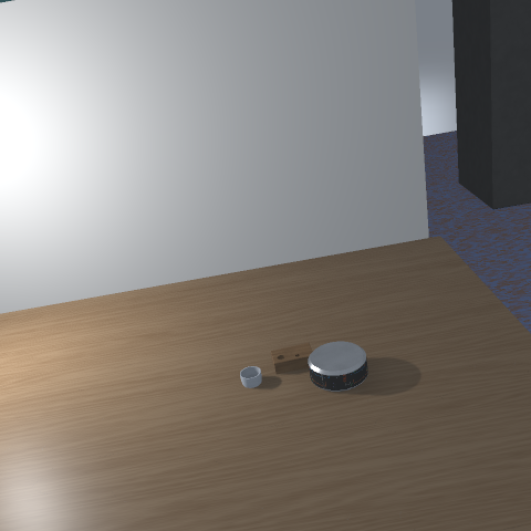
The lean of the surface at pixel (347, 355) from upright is 90 degrees.
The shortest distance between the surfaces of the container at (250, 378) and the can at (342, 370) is 0.073 metres.
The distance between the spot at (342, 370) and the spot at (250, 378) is 0.140 metres.
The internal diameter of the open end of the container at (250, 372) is 0.030 metres.
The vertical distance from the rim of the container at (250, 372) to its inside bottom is 0.014 metres.
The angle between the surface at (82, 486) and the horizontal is 0 degrees.
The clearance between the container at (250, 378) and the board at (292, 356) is 0.023 metres.
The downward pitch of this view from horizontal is 24 degrees.
